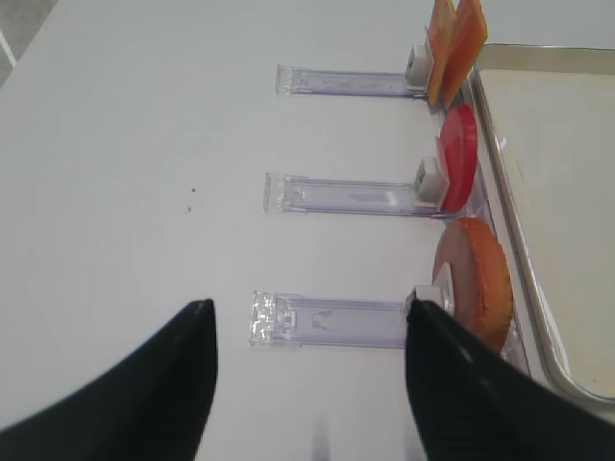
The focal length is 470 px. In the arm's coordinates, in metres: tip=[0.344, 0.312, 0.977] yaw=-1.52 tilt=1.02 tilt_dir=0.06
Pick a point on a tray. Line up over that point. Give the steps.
Tray: pixel (543, 101)
Where the gripper would land: (312, 452)
Offset right in the picture: about 0.209 m
Offset up in the picture: about 0.277 m
Picture right, in the arm's axes = (cos(yaw), sin(yaw)) = (cos(-1.52), sin(-1.52)) = (0.051, -0.999)
Picture up, in the arm's axes = (-sin(yaw), cos(yaw)) = (0.999, 0.051)
Move = offset right * picture right + offset up * picture up = 0.209 * (0.051, -0.999) + 0.277 * (0.999, 0.051) = (0.287, -0.195) m
Goal = tip + move = (0.344, 0.312) + (0.287, -0.195) = (0.631, 0.117) m
Length of the move = sqrt(0.287^2 + (-0.195)^2) = 0.347 m
Lined up already (within 0.02 m)? 0.347 >= 0.02, so no
